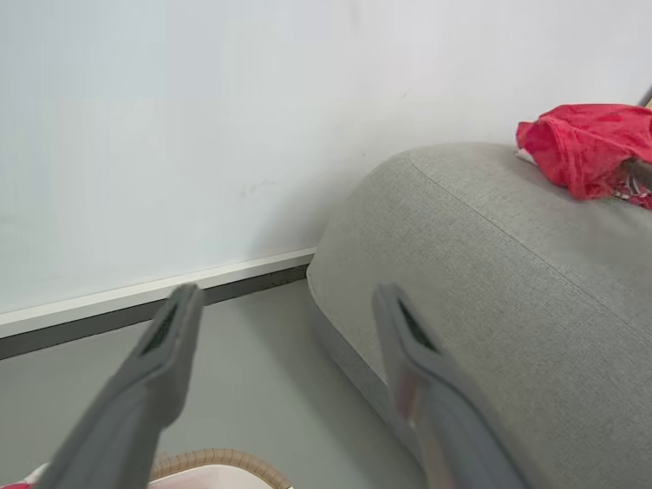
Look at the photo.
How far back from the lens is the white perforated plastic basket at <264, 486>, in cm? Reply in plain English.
From the lens, the white perforated plastic basket at <264, 486> is about 32 cm away.
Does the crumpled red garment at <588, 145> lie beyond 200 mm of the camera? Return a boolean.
true
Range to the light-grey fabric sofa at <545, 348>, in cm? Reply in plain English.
From the lens, the light-grey fabric sofa at <545, 348> is about 39 cm away.
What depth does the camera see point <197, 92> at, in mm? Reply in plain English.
Measured from the camera, point <197, 92> is 420 mm away.
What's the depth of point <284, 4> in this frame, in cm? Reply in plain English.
Point <284, 4> appears at a camera distance of 43 cm.
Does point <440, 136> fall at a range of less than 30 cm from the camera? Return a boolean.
false
